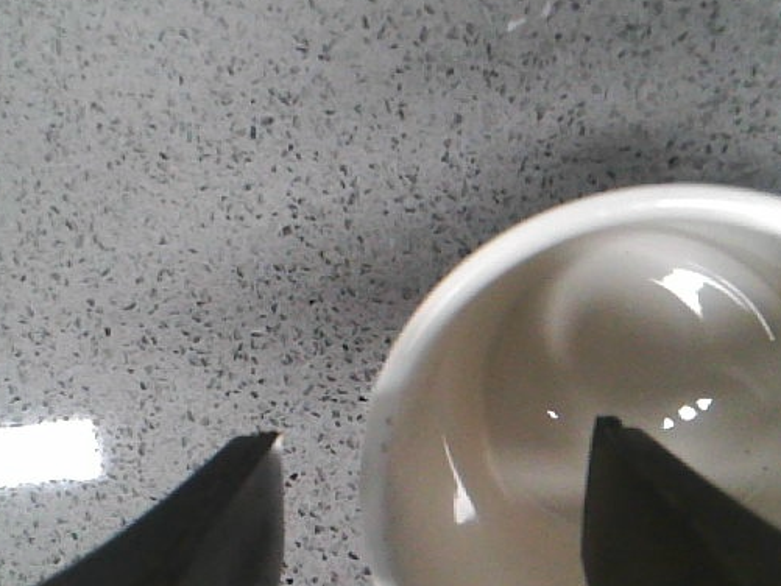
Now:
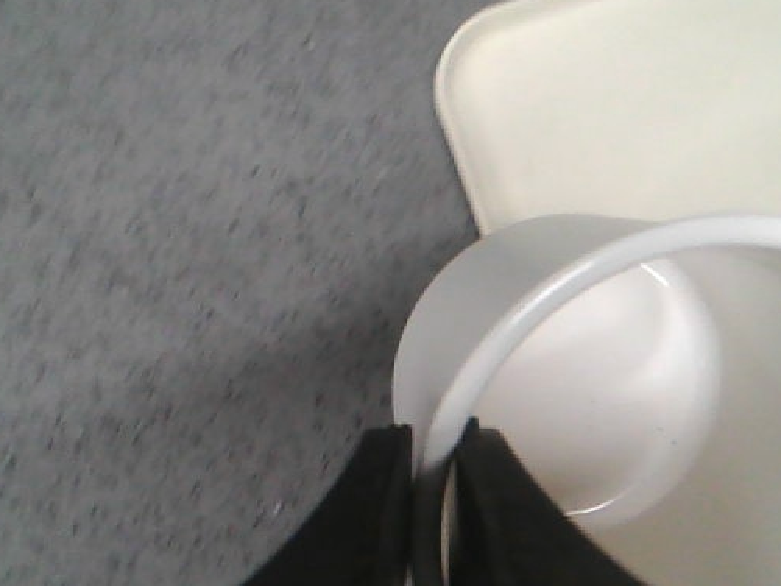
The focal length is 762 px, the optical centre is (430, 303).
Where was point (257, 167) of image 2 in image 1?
out of view
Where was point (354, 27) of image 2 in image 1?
out of view
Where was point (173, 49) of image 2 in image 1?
out of view
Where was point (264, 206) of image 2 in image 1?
out of view
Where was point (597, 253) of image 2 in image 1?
moved
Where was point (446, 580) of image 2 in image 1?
on the gripper
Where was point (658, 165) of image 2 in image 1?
out of view
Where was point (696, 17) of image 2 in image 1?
out of view
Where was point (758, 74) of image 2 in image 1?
out of view
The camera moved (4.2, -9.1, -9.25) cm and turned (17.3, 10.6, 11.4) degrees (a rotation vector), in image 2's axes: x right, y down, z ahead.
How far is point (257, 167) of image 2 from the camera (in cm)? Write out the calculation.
Same point in image 1: out of view, so can't triangulate
Depth by eye ≈ 32.9 cm
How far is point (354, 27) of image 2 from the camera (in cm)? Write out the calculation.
Same point in image 1: out of view, so can't triangulate
Depth by eye ≈ 34.2 cm
